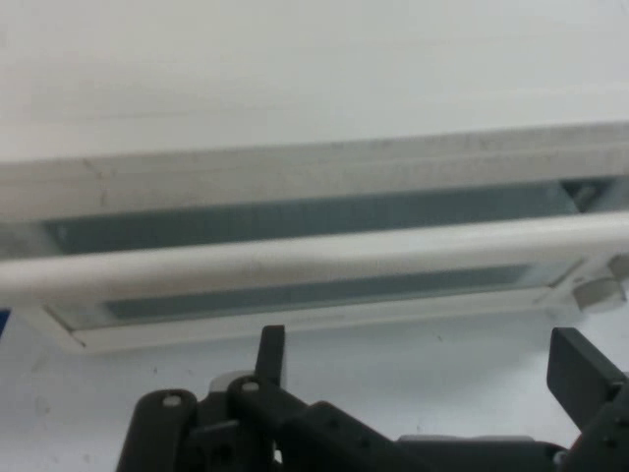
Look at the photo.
Query: Find the real distance, not the image one, between the surface at (272, 193) and the surface at (9, 402).
(A) 18.1 centimeters (B) 35.8 centimeters
Result: (B) 35.8 centimeters
Query: Estimate depth: the pale handle bar seen at (314, 259).
(A) 59.8 centimeters (B) 5.8 centimeters (C) 27.4 centimeters (D) 12.6 centimeters
Result: (C) 27.4 centimeters
Query: Say the depth of the surface at (18, 72).
(A) 54.7 centimeters (B) 102.7 centimeters (C) 193.0 centimeters (D) 29.1 centimeters
Result: (D) 29.1 centimeters
Query: From the camera, how far is the surface at (272, 193)?
(A) 30.7 centimeters (B) 15.7 centimeters
Result: (A) 30.7 centimeters
Query: I'm checking: the surface at (371, 70) further than 13 centimeters from the camera?
(A) No (B) Yes
Result: (B) Yes
Query: Which has the larger depth value, the surface at (306, 314) or the surface at (12, 197)?
(A) the surface at (12, 197) (B) the surface at (306, 314)
Result: (B) the surface at (306, 314)
Query: depth check: the surface at (9, 402) beyond the surface at (169, 182)?
(A) No (B) Yes
Result: (B) Yes
